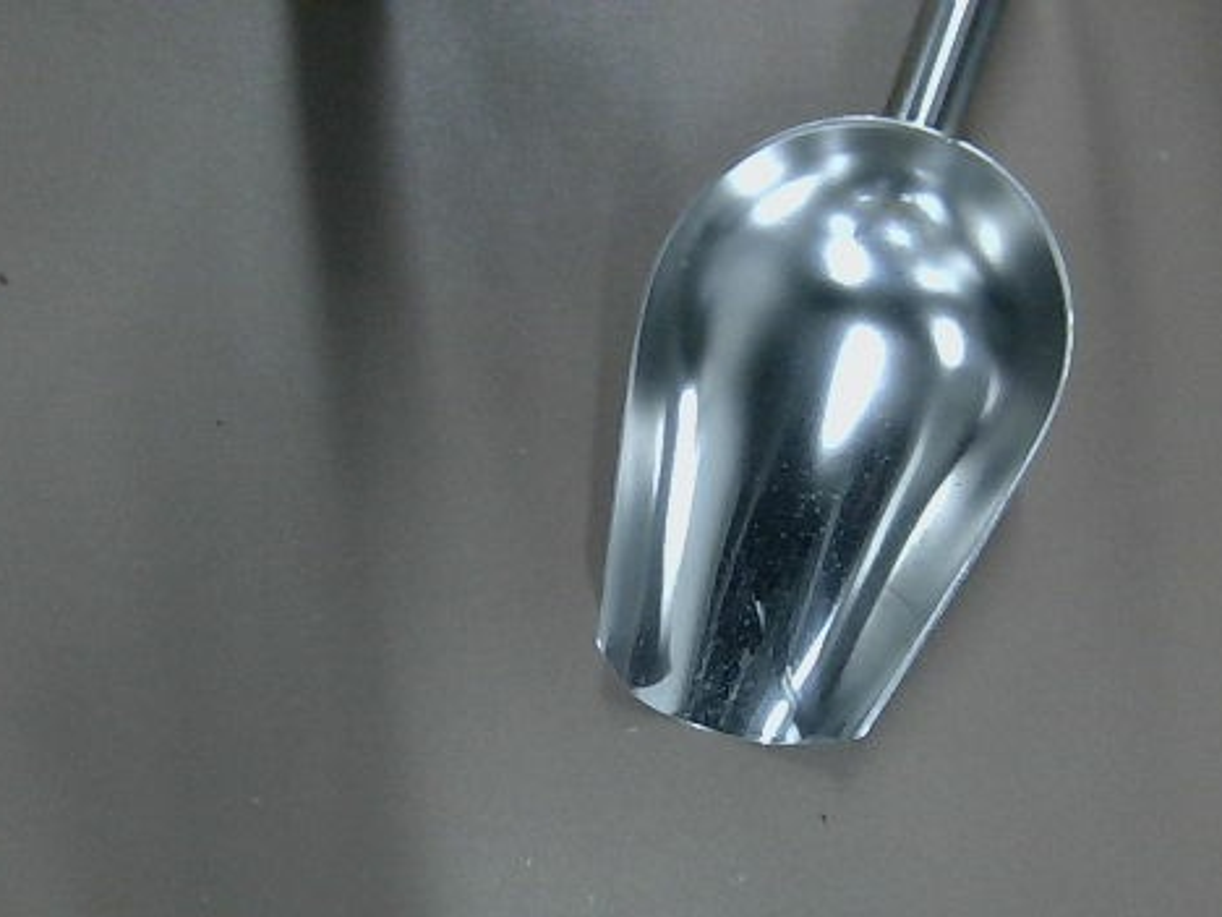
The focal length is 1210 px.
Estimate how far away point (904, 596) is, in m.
0.293
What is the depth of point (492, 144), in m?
0.309
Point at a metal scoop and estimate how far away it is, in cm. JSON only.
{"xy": [834, 445], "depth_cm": 28.6}
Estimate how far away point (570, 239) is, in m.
0.311
